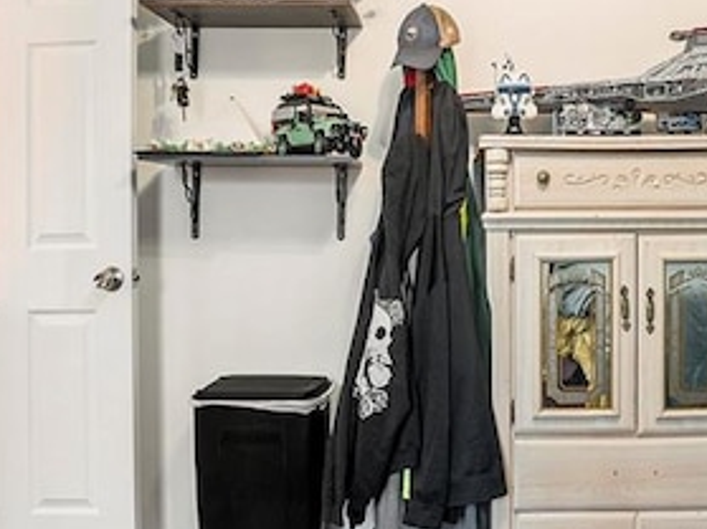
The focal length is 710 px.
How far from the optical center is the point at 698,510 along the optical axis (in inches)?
72.0

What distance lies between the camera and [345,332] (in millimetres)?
2399

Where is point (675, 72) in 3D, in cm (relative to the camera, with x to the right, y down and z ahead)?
(91, -55, 186)

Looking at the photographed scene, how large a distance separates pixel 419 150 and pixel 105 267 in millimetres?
1039

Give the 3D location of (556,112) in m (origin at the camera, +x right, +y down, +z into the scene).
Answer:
(0.59, -0.44, 1.98)

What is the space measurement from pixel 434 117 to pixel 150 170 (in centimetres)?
101

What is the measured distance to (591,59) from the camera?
218 cm

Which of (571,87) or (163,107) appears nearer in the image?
(571,87)

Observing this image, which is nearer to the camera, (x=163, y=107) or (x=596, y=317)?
(x=596, y=317)

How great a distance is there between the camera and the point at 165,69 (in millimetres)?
2490

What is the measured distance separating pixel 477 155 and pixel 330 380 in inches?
33.6

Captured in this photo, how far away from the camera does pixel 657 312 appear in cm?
181

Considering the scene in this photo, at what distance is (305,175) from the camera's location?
2399mm

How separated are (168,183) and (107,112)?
0.92 feet

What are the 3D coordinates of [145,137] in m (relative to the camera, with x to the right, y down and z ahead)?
(-0.64, -0.42, 2.51)

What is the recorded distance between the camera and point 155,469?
2.56 m

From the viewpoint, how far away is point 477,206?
2083 mm

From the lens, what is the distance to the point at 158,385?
2.55 meters

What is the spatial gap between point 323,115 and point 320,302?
0.61 metres

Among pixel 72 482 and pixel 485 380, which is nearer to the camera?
pixel 485 380

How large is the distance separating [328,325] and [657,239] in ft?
3.62
